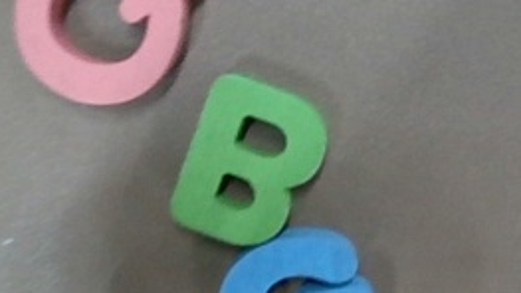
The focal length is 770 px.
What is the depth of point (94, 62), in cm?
14.6
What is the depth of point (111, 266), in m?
0.16
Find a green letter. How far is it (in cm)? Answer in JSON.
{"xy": [238, 99], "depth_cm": 14.5}
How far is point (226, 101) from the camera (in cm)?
14.5
